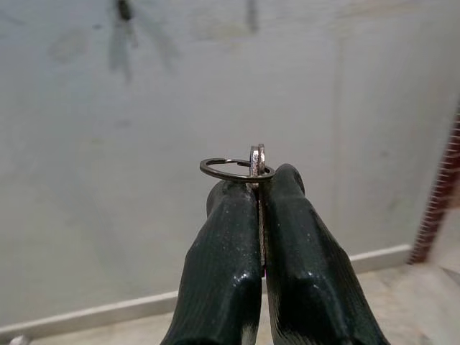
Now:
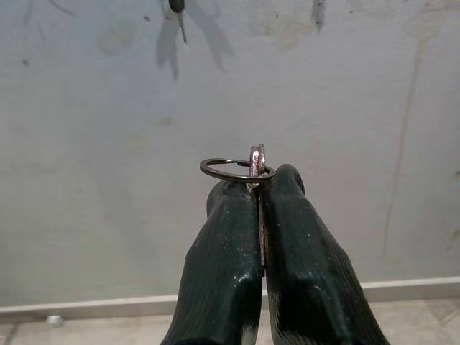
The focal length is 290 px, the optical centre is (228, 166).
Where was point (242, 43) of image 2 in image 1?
[188, 47]
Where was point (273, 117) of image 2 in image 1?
[223, 113]
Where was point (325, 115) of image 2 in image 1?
[269, 108]
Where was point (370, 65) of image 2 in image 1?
[301, 62]
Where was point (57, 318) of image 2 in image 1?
[22, 338]
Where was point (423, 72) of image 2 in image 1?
[345, 67]
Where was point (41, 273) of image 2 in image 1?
[1, 292]
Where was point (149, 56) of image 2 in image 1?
[102, 62]
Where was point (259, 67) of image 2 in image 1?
[206, 69]
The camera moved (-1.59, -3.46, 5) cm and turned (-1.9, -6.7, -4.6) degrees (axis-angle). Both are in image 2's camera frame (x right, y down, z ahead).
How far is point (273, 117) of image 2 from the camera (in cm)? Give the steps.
In image 1: (223, 113)
Lens distortion: small
Corrected for the turn = (223, 113) rotated by (1.9, 6.7, 4.6) degrees = (262, 104)
Disparity in y = 104 - 117 = -13 px
Pixels from centre = 104 - 166 = -62 px
Depth = (focal length * move down - pixels from centre * move ahead) / disparity = (290 * (-3.46) - (-62) * 5) / (-13) = (-1003.4 - (-310)) / (-13) = -693.4 / (-13) = 53.3 cm
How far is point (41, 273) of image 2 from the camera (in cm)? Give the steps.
In image 1: (1, 292)
Lens distortion: small
Corrected for the turn = (1, 292) rotated by (1.9, 6.7, 4.6) degrees = (46, 256)
Disparity in y = 256 - 273 = -17 px
Pixels from centre = 256 - 166 = 90 px
Depth = (focal length * move down - pixels from centre * move ahead) / disparity = (290 * (-3.46) - 90 * 5) / (-17) = (-1003.4 - 450) / (-17) = -1453.4 / (-17) = 85.5 cm
